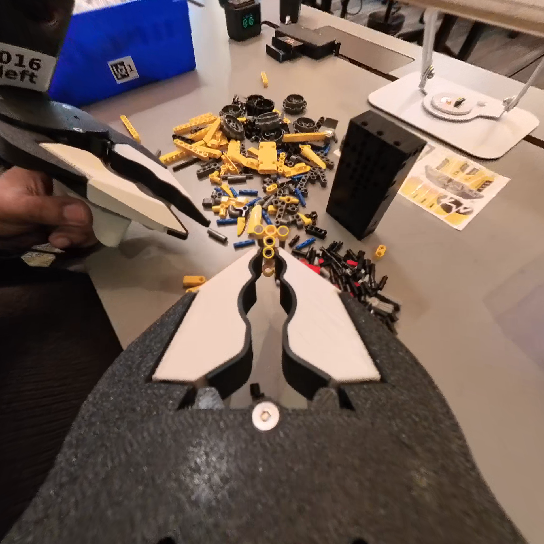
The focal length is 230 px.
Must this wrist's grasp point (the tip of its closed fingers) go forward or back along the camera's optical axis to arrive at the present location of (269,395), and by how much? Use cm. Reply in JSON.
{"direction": "forward", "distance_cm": 2.9}

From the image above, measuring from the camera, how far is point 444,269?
0.772 feet

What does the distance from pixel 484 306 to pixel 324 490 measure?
258 mm

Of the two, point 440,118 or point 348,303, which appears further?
point 440,118

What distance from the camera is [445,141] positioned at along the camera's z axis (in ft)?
1.097

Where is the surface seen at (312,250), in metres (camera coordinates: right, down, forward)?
(0.043, -0.023, 0.243)

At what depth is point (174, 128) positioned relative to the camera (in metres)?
0.346

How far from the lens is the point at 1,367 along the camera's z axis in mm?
156

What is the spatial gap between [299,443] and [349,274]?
0.195 meters

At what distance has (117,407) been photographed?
57mm

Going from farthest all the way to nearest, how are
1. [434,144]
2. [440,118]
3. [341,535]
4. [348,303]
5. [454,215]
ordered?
[440,118], [434,144], [454,215], [348,303], [341,535]

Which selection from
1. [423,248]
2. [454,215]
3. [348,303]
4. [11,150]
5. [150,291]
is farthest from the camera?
[454,215]

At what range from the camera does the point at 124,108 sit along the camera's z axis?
392 mm

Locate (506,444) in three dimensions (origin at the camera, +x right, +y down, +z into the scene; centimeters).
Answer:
(17.0, 12.5, 16.5)

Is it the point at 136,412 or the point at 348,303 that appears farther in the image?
the point at 348,303

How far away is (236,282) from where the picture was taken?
0.335ft

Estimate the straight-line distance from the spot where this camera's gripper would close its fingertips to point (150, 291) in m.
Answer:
0.146

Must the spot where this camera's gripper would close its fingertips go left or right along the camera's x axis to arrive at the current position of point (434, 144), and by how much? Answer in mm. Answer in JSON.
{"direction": "right", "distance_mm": 239}

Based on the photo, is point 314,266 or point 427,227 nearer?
point 314,266

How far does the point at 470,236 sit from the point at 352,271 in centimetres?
14.9

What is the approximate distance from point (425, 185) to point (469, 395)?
9.57 inches

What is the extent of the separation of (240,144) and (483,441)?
1.310 feet

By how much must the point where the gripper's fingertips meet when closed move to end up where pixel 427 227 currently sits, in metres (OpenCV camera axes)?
(0.179, -0.036, 0.109)

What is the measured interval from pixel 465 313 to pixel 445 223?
0.362 feet

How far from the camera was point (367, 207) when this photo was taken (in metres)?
0.218

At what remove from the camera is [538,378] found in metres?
0.185

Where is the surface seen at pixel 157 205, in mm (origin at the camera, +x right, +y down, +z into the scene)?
(-79, -46, 159)
